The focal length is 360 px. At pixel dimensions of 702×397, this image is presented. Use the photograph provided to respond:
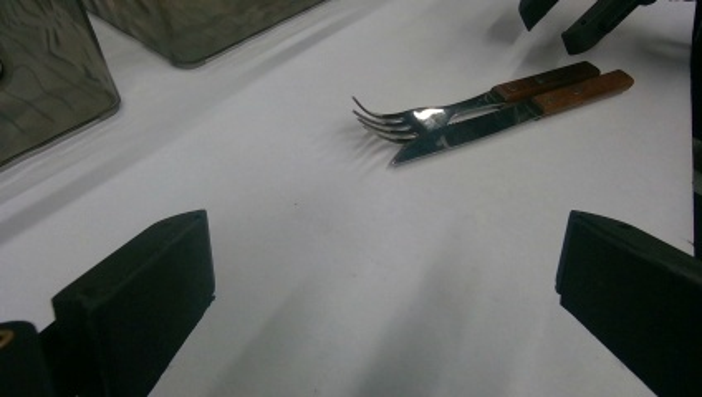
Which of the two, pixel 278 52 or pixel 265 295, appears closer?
pixel 265 295

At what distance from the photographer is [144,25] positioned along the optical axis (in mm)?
187

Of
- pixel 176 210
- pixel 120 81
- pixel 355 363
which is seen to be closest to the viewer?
pixel 355 363

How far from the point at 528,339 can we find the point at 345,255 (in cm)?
7.7

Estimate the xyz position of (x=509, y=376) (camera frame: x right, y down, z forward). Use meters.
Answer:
(0.056, 0.063, 0.126)

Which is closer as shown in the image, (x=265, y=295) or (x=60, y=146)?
(x=265, y=295)

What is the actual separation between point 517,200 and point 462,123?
0.055m

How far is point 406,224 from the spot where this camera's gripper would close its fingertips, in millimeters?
48

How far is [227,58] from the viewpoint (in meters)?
0.208

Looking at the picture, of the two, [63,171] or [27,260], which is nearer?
[27,260]

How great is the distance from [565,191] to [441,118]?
0.249 feet

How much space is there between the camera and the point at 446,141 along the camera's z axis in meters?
0.194

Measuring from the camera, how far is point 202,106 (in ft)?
0.598

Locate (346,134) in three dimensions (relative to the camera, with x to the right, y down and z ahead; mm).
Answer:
(-2, -33, 187)

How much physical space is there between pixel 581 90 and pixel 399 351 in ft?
0.716

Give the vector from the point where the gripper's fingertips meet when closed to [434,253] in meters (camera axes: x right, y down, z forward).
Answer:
(0.026, 0.016, 0.038)

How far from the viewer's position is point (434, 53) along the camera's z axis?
25.1 cm

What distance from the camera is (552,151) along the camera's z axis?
8.13 inches

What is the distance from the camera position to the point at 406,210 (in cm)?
16.3

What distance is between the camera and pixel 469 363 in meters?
0.127

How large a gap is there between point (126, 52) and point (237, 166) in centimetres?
10.5

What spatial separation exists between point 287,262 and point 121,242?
61 millimetres

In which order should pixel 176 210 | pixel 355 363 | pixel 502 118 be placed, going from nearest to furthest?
pixel 355 363
pixel 176 210
pixel 502 118

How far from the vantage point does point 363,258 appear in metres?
0.145

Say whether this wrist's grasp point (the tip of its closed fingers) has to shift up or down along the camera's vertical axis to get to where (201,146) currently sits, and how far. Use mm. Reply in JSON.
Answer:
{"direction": "up", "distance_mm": 32}

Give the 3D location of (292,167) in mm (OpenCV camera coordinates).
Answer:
(-27, -14, 168)

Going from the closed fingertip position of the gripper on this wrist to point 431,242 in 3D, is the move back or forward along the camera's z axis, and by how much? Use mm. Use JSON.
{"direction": "forward", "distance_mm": 42}
